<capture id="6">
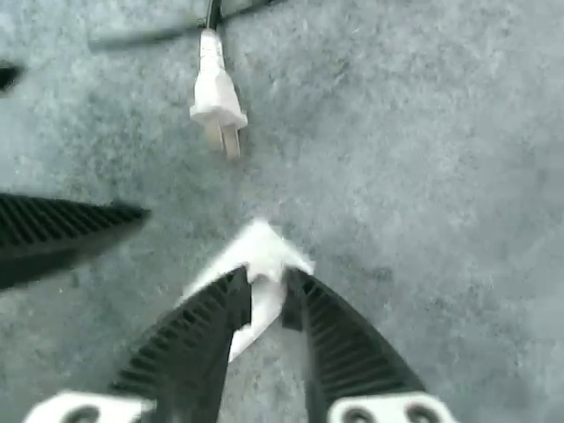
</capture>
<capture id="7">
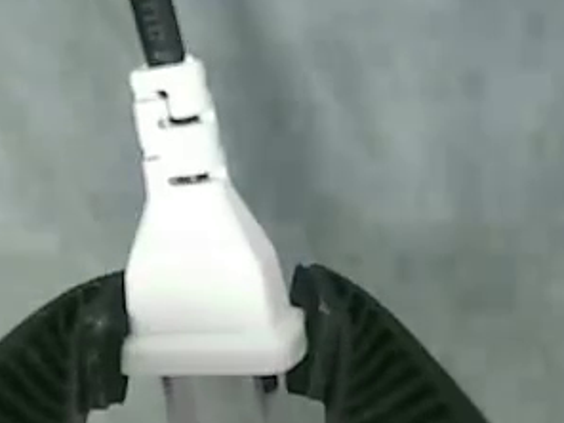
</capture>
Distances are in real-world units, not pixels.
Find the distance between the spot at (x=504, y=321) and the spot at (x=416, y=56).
Approx. 57 millimetres
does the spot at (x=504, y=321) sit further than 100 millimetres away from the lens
Yes
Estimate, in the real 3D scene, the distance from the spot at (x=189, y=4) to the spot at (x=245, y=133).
Approx. 23 millimetres
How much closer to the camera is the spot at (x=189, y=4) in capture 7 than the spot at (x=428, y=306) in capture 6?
30 millimetres
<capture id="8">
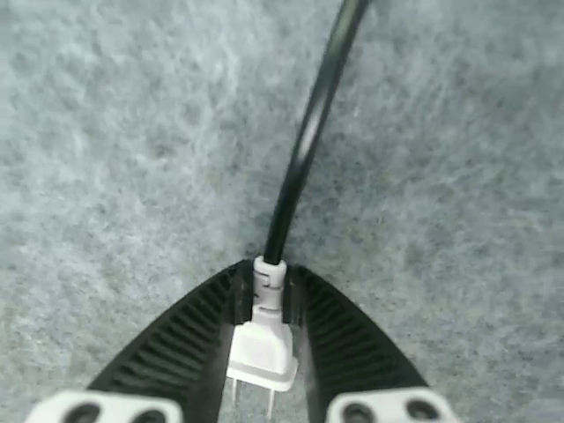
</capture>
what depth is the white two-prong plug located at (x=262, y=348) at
Approx. 128 millimetres
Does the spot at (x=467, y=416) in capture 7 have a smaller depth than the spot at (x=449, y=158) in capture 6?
Yes
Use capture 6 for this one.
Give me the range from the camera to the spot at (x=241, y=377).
Approx. 158 millimetres
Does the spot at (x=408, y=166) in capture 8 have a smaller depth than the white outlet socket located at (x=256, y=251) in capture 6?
Yes
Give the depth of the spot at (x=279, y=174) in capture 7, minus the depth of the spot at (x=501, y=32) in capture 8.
43 millimetres
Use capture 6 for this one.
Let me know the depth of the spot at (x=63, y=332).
Approx. 157 millimetres
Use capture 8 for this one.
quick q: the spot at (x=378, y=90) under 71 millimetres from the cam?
No
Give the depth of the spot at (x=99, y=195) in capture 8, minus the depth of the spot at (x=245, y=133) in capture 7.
-21 millimetres
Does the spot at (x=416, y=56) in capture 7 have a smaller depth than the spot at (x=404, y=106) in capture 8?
No
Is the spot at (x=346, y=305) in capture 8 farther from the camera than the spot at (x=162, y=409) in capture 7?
No
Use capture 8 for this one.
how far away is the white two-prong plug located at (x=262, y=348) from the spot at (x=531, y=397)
Approx. 105 millimetres
